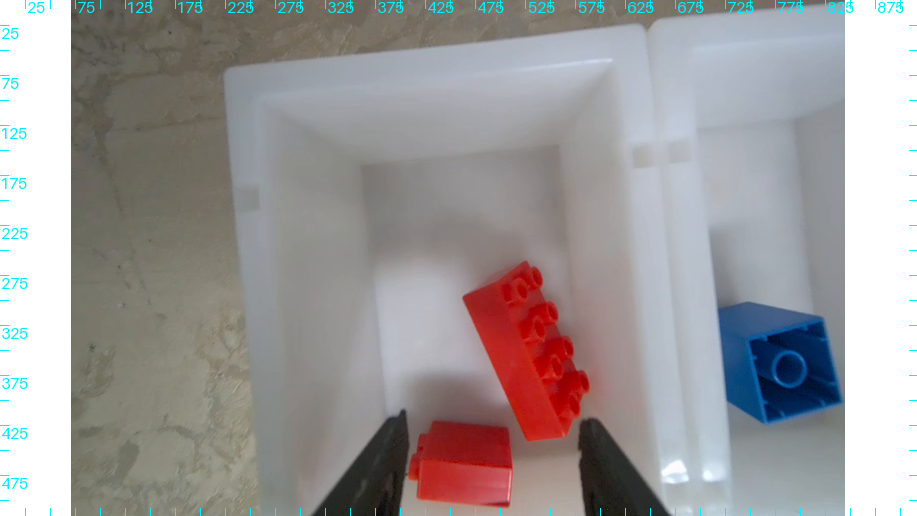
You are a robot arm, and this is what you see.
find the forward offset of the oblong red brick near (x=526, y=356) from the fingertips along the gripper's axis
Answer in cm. 3.6 cm
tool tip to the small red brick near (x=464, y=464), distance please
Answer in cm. 5.4 cm
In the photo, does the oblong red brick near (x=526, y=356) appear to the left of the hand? no
